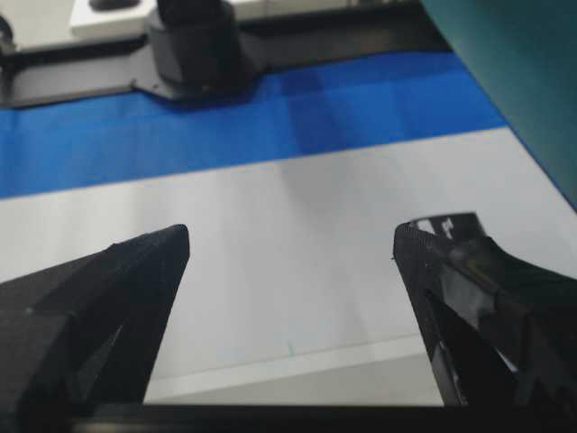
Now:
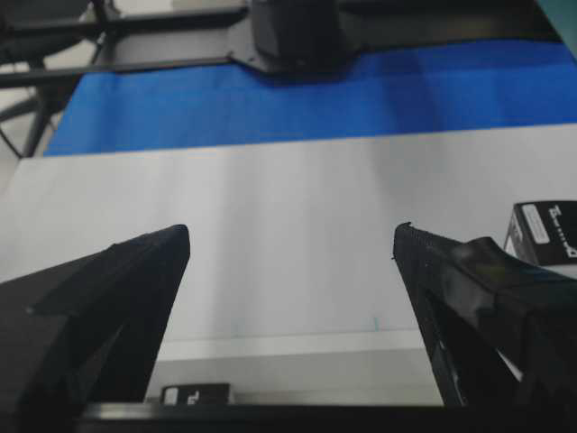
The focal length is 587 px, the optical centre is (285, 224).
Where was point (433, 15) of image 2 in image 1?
[331, 33]
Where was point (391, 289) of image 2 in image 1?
[309, 313]
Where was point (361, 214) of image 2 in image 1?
[275, 240]
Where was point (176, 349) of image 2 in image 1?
hidden
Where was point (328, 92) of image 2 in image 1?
[235, 115]
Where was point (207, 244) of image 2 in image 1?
hidden
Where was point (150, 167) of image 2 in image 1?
[55, 210]
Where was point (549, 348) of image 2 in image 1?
on the gripper
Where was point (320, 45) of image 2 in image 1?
[223, 69]
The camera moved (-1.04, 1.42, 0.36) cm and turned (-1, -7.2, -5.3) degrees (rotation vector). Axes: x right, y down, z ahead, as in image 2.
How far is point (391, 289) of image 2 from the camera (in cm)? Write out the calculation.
In image 1: (309, 313)
Lens distortion: small
Without the rotation = (309, 313) rotated by (1, 7.2, 5.3) degrees = (375, 309)
Shift in y = 309 - 289 = 20 px
Pixels from centre = 309 - 224 = 85 px
Depth = (focal length · move down - pixels from centre · move ahead) / shift = (587 · 1.42 - 85 · 0.36) / 20 = (833.54 - 30.6) / 20 = 802.94 / 20 = 40.1 cm
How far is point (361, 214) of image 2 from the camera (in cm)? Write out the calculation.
In image 1: (275, 240)
Lens distortion: small
Without the rotation = (275, 240) rotated by (1, 7.2, 5.3) degrees = (348, 232)
Shift in y = 232 - 214 = 18 px
Pixels from centre = 232 - 224 = 8 px
Depth = (focal length · move down - pixels from centre · move ahead) / shift = (587 · 1.42 - 8 · 0.36) / 18 = (833.54 - 2.88) / 18 = 830.66 / 18 = 46.1 cm
